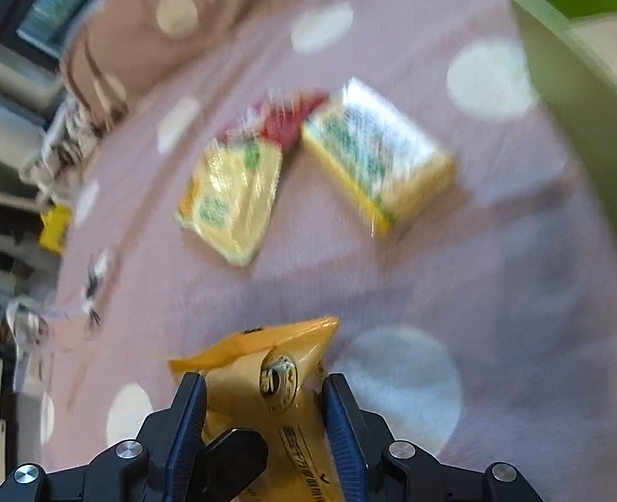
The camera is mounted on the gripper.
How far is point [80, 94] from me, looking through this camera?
527 mm
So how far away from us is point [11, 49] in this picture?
815 mm
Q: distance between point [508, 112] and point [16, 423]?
2342 mm
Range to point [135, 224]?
331 mm
